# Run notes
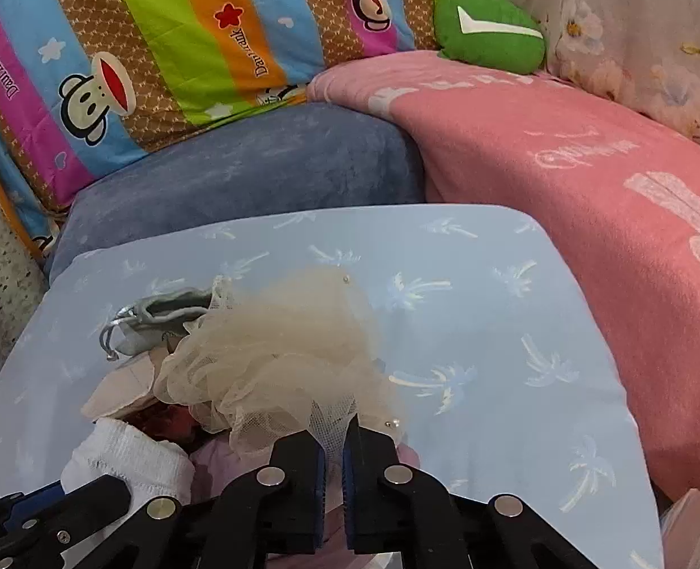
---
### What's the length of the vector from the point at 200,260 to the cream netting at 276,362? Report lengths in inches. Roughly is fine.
11

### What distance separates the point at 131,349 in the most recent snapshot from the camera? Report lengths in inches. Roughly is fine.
7

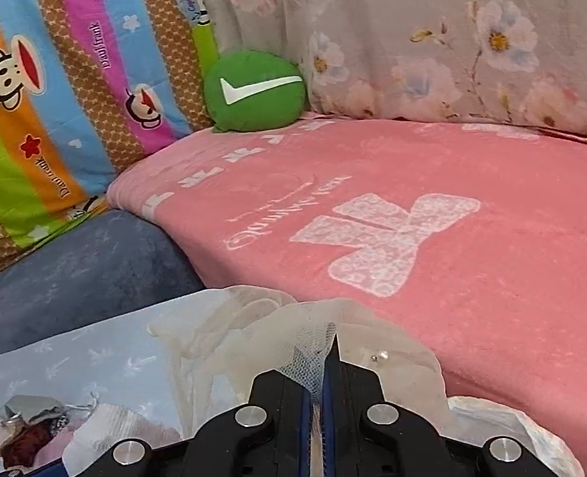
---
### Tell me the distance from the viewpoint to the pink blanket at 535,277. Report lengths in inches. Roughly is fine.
16

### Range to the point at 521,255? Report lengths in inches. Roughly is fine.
18

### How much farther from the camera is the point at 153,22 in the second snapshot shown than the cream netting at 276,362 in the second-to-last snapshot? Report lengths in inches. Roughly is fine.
37

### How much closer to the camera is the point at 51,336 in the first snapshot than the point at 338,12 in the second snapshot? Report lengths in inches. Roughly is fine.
26

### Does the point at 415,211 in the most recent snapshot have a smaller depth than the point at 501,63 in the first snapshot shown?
yes

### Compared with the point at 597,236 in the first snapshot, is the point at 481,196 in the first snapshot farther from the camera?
yes

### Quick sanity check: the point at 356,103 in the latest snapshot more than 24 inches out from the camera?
yes

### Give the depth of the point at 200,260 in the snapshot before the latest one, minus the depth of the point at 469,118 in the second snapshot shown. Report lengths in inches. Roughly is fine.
-22

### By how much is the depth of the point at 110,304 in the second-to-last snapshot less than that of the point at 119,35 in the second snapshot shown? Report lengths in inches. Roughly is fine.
26

